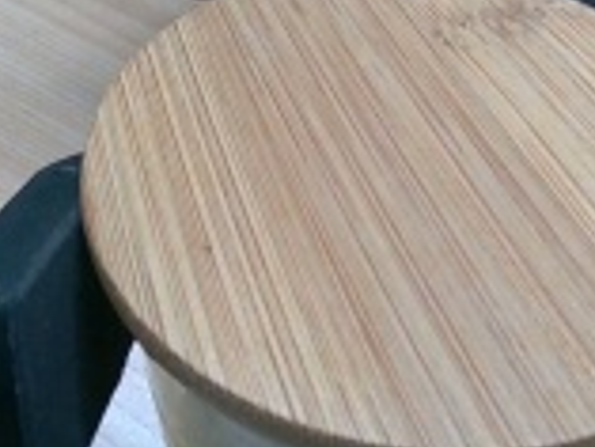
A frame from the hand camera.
Guess how far the spot at (308, 54) is from the lens. Report lengths in centimeters. Round it. Use a full sentence.
Answer:
The z-distance from the camera to the spot at (308, 54) is 8cm.
Estimate how far the spot at (354, 85) lies from the spot at (475, 221) in the physical scene. Report lengths in centimeters. Round it. Use a full sentence.
Answer:
The 3D distance between the spot at (475, 221) and the spot at (354, 85) comes to 2cm.
distance camera the spot at (354, 85)
Report lengths in centimeters. Round it. Use a full sentence.
Answer:
The spot at (354, 85) appears at a camera distance of 7cm.
closest to cam between the spot at (354, 13) and the spot at (426, 304)? Use a full sentence.
Answer:
In the depth comparison of the spot at (354, 13) and the spot at (426, 304), the closer one is the spot at (426, 304).
Quick check: how far is the spot at (308, 54) from the spot at (528, 236) (centimeters)? Round it. Use a full sentence.
Answer:
The spot at (308, 54) and the spot at (528, 236) are 3cm apart.
From this vantage point, how far off is the spot at (528, 236) (centimeters)? Round it. Use a full sentence.
Answer:
The distance between the lens and the spot at (528, 236) is 6cm.
What's the depth to the spot at (475, 221) (centimeters)? Round it. Use a full sentence.
Answer:
The spot at (475, 221) appears at a camera distance of 6cm.
